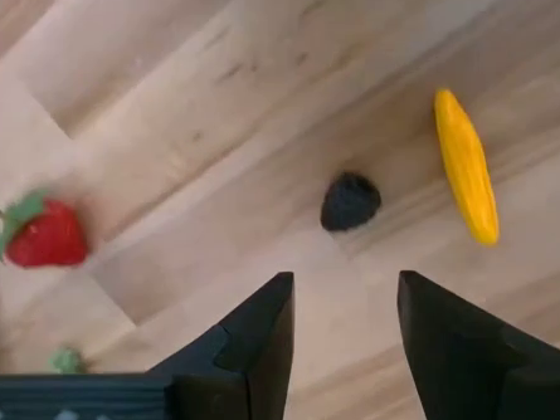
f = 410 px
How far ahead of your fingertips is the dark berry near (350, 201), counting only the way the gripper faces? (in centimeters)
The dark berry near (350, 201): 6.0 cm.
